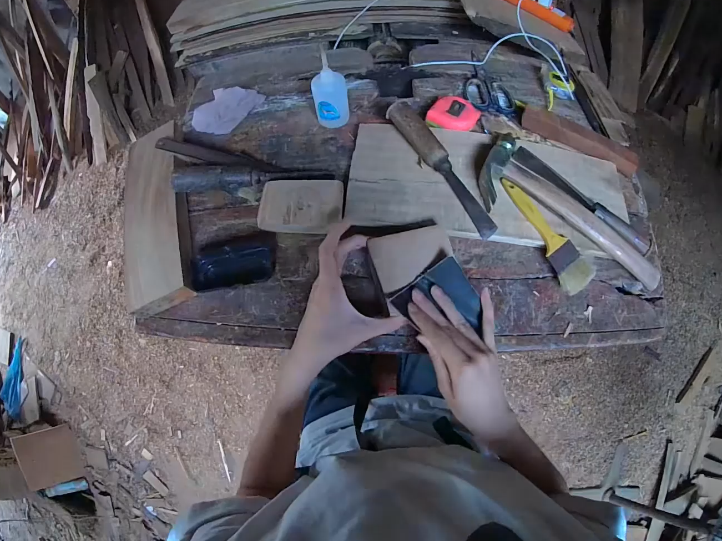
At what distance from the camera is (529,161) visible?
40.0cm

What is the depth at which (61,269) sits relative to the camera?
1.36 metres

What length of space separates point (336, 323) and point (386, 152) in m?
0.24

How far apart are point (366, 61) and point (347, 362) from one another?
1.917 feet

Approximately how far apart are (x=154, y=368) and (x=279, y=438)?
1.21 meters

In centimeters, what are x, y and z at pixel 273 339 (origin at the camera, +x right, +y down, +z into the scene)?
(-10.4, 8.2, 39.3)

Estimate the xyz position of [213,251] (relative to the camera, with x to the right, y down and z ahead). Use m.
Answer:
(-0.195, -0.025, 0.420)

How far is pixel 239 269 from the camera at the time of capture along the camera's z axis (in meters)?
0.41

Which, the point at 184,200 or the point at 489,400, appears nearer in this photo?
the point at 489,400

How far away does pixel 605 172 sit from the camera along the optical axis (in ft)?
1.40

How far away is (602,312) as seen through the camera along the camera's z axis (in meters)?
0.38

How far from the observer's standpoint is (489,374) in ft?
0.99

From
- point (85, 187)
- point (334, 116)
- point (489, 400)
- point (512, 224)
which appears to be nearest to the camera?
point (489, 400)

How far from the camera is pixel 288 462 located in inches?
14.60

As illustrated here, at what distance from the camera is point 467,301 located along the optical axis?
0.35 m

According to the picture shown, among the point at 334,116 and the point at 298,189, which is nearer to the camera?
the point at 298,189

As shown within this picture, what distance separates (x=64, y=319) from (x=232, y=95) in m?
1.61

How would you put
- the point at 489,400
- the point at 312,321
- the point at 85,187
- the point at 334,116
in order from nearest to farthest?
the point at 489,400 → the point at 312,321 → the point at 334,116 → the point at 85,187

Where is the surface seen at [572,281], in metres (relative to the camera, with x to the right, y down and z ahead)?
(0.267, 0.013, 0.368)

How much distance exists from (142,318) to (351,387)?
405mm

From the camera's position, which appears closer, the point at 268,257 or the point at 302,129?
the point at 268,257

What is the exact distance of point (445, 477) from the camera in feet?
0.89

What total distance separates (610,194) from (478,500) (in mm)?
468
